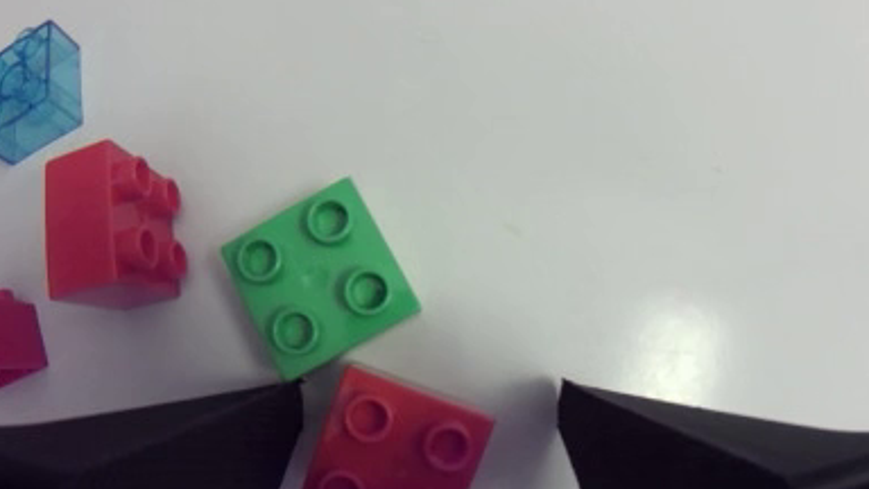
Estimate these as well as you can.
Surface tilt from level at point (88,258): 2°
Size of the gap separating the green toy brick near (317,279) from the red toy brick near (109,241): 1.4 centimetres
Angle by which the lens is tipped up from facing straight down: 11°
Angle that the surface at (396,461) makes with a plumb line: 89°
